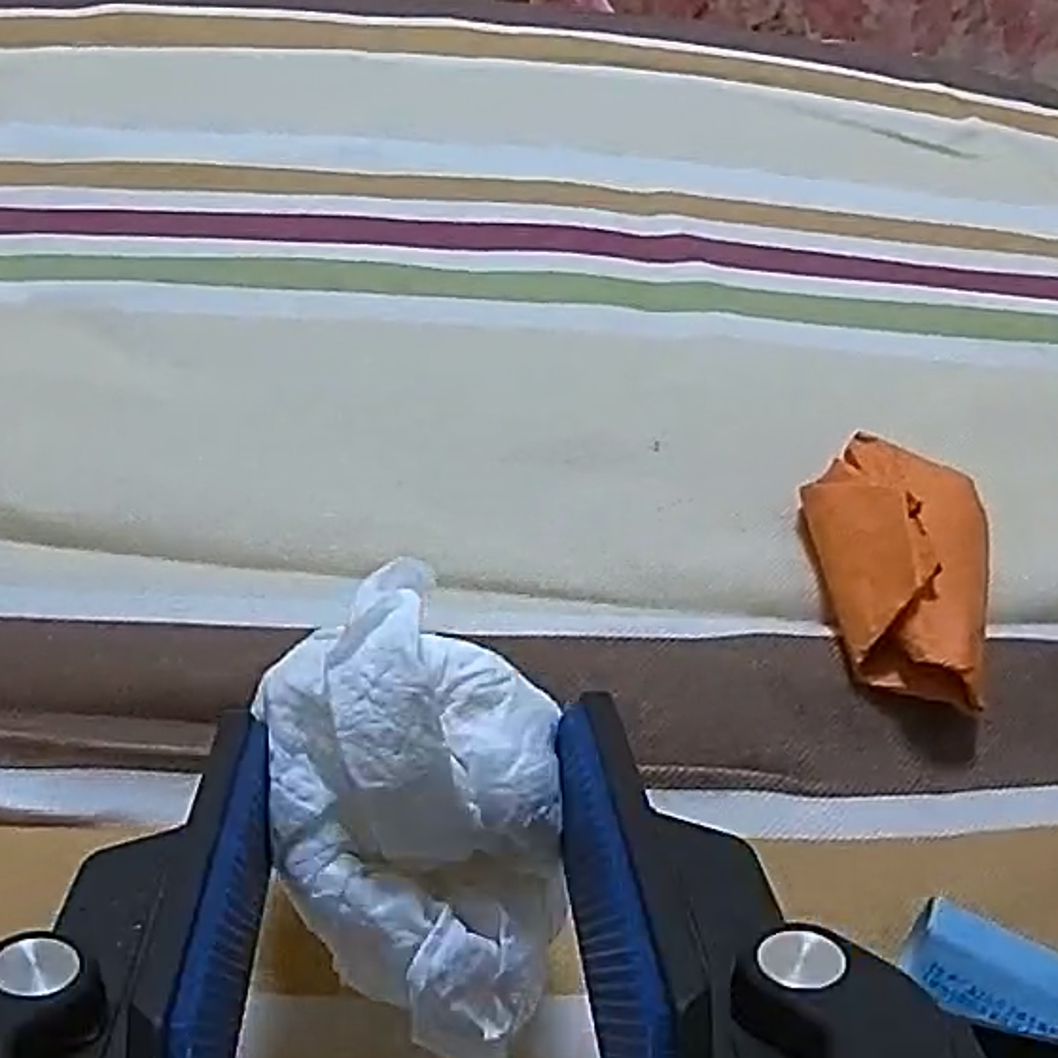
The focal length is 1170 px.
### For a two-finger grasp, how wide is the crumpled white tissue?
[A] 89 mm [B] 42 mm
B

### distance from camera to the crumpled white tissue?
[A] 57 mm [B] 108 mm [C] 202 mm [D] 31 mm
B

